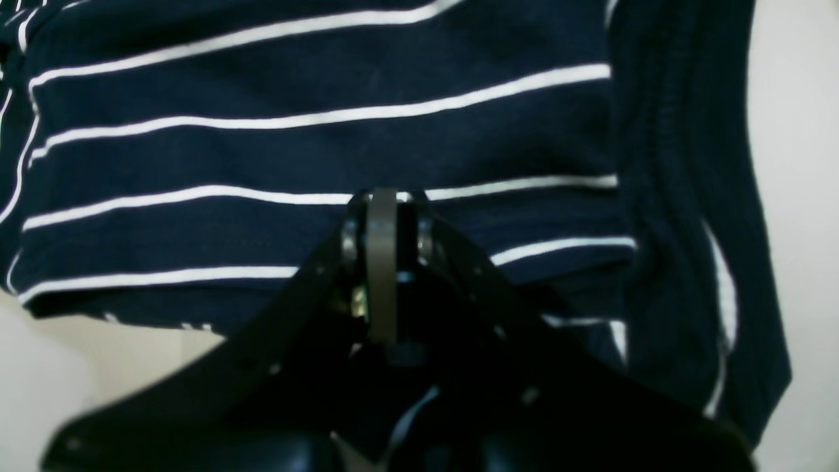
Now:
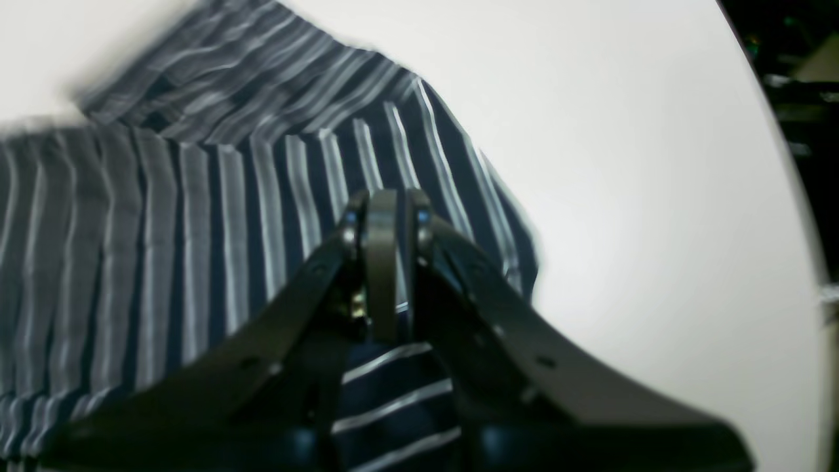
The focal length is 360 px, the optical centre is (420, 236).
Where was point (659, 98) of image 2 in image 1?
out of view
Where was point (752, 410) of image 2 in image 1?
out of view
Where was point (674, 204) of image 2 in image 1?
out of view
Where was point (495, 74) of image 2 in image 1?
out of view
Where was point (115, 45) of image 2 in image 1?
out of view
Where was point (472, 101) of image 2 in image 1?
out of view
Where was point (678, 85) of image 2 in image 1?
out of view
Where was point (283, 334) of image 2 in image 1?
on the gripper
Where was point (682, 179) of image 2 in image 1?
out of view
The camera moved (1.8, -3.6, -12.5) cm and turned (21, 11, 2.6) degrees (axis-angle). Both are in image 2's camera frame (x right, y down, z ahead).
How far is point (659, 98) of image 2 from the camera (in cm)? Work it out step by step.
Match in image 1: out of view, so can't triangulate
Estimated depth ≈ 29.5 cm
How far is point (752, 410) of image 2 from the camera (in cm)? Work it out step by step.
Match in image 1: out of view, so can't triangulate
Estimated depth ≈ 22.3 cm
